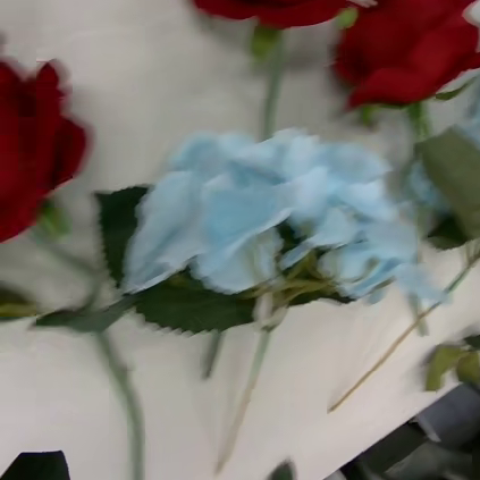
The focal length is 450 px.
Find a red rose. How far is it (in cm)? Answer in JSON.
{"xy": [414, 43], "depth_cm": 23.2}
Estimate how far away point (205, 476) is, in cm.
36.0
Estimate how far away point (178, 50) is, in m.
0.234
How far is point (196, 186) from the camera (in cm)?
21.5
